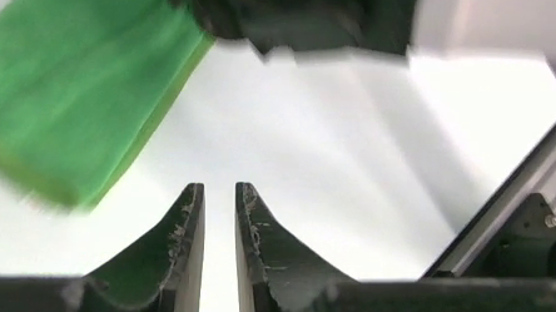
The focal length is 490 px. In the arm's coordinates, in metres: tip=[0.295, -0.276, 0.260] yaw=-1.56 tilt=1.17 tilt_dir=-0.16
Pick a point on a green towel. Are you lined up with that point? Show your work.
Green towel: pixel (56, 97)
Spot straight below the gripper: (97, 233)
Error right in the image ≈ -0.039 m
Error up in the image ≈ 0.099 m
Image right, in the arm's axes = (cos(yaw), sin(yaw)) = (cos(-1.56), sin(-1.56)) = (0.011, -1.000)
Image up, in the arm's axes = (-sin(yaw), cos(yaw)) = (1.000, 0.011)
Move = error right * image right + error up * image up = -0.039 * (0.011, -1.000) + 0.099 * (1.000, 0.011) = (0.099, 0.040) m
Target = tip + move = (0.295, -0.276) + (0.099, 0.040) = (0.394, -0.236) m
Distance to move = sqrt(0.099^2 + 0.040^2) = 0.107 m
Lined up (within 0.02 m)? 0.107 >= 0.02, so no
